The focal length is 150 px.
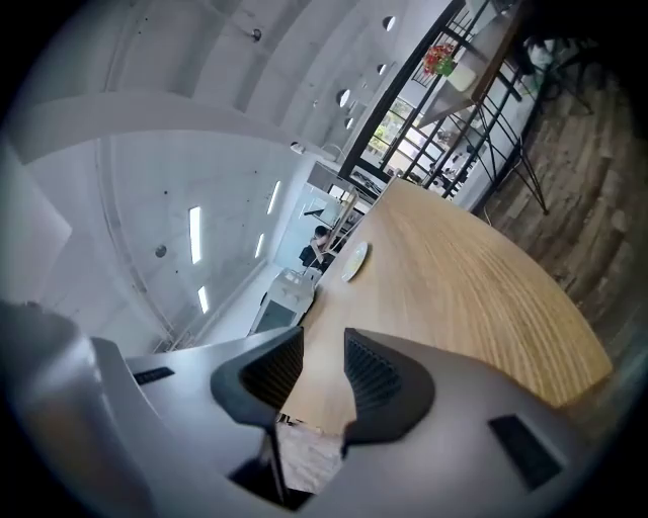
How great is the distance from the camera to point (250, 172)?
4.068m

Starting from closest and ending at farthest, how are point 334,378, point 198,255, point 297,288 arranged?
point 334,378
point 297,288
point 198,255

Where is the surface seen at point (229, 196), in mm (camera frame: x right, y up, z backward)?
(-2756, 1757, -3791)

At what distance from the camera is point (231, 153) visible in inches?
113.36

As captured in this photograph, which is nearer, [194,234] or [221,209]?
[194,234]

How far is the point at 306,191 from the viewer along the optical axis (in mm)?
5534

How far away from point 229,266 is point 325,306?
6.554m

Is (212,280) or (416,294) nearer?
(416,294)

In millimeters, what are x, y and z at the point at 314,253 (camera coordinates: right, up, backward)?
(-253, 105, -3300)

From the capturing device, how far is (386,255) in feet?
1.153

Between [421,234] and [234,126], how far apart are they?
179.3cm

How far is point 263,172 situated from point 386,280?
5.862 m

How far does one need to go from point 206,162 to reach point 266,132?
6.301 feet

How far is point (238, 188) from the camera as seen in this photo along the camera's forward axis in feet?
13.063

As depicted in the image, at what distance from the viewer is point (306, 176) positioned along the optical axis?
5245mm

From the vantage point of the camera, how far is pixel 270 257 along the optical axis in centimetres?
715.7

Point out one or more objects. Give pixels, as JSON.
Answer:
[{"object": "plate", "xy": [354, 261]}]

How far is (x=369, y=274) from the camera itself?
0.387 meters
